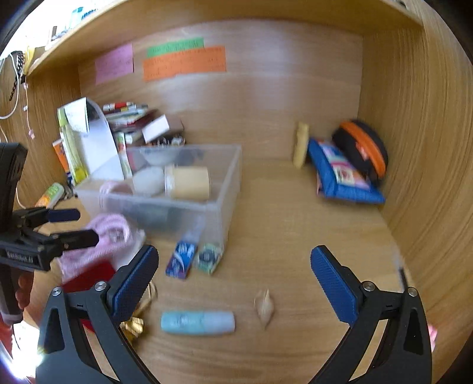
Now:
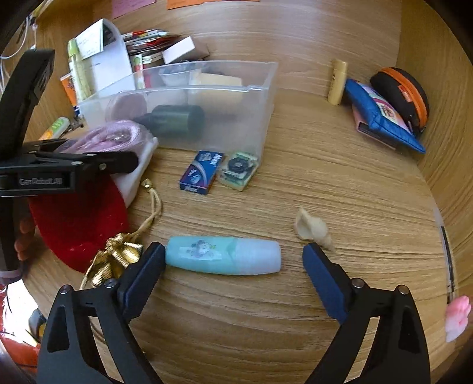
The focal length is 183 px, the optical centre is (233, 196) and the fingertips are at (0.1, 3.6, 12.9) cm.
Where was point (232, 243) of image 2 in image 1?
[202, 316]
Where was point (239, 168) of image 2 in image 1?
[208, 259]
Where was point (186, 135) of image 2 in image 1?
[167, 228]
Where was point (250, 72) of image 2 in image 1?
[216, 161]
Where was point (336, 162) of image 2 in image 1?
[292, 236]
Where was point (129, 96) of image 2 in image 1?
[118, 187]
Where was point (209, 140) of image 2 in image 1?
[185, 230]
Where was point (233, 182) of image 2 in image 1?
[204, 269]
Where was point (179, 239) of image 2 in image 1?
[169, 314]
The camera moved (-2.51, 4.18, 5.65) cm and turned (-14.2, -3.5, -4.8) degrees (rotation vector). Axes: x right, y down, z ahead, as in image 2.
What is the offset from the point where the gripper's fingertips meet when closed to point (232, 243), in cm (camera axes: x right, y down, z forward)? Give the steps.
Same point in image 1: (202, 316)
Lens distortion: too large to triangulate
Estimated depth ≈ 10.8 cm
Right of the camera = (x - centre x) × depth / focal length = (232 - 233) × 10.8 / 183 = -0.1 cm
Down from the camera = (y - centre y) × depth / focal length = (243 - 196) × 10.8 / 183 = 2.8 cm
Offset = (right, down, depth) - fingertips = (-0.1, 2.8, 10.8) - (0.1, 3.6, 12.9) = (-0.2, -0.8, -2.1) cm
Between the fingers? maybe
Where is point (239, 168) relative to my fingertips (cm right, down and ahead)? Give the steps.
Same point in image 1: (208, 259)
Lens distortion: too large to triangulate
Estimated depth ≈ 15.4 cm
Right of the camera = (x - centre x) × depth / focal length = (239 - 233) × 15.4 / 183 = 0.5 cm
Down from the camera = (y - centre y) × depth / focal length = (168 - 196) × 15.4 / 183 = -2.4 cm
Offset = (right, down, depth) - fingertips = (0.5, -2.4, 15.4) - (0.1, 3.6, 12.9) = (0.4, -6.0, 2.5) cm
Between the fingers? no
